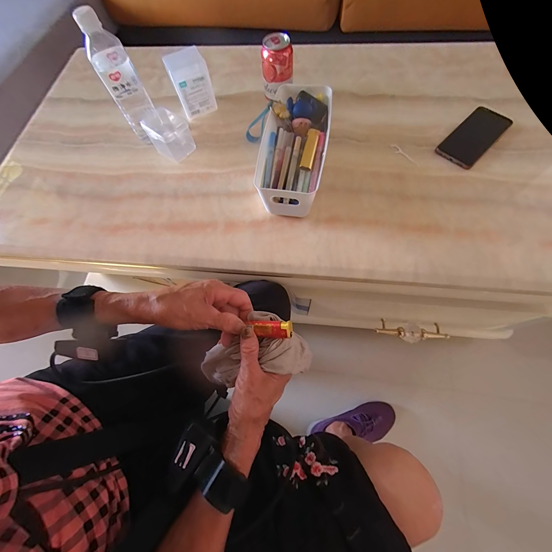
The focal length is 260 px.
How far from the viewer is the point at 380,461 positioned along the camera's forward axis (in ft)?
1.011

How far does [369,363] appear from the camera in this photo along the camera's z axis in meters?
0.777

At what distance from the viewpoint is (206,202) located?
499 mm

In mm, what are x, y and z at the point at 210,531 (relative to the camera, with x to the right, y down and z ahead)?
(-65, 250, 253)

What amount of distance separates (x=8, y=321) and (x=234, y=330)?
233 mm

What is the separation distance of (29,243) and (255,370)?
520 mm

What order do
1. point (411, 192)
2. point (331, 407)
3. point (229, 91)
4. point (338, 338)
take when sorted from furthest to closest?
point (338, 338) → point (331, 407) → point (229, 91) → point (411, 192)

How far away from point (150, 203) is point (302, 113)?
336 millimetres

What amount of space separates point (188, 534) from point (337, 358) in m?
0.620

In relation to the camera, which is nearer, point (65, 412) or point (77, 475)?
point (77, 475)

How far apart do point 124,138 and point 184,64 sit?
0.679 ft

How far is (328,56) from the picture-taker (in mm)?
656

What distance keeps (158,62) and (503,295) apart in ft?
3.141

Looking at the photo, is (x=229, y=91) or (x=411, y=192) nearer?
(x=411, y=192)

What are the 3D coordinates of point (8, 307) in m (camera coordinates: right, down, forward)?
(-0.277, 0.032, 0.267)

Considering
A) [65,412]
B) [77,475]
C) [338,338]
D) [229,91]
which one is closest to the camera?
[77,475]

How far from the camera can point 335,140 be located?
1.768 ft

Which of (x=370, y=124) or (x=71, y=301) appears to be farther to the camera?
(x=370, y=124)

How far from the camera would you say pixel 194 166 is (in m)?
0.537

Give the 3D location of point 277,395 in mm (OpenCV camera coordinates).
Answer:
(2, 137, 297)

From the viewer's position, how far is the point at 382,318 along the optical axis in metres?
0.644

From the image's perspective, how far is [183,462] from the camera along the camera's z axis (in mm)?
277

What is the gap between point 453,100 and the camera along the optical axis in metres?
0.575
